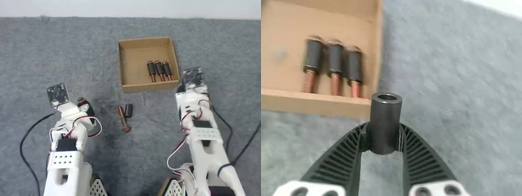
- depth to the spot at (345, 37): 253 mm.
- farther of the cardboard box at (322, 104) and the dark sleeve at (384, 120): The cardboard box.
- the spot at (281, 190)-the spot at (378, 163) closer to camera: The spot at (281, 190).
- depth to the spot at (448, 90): 244 mm.
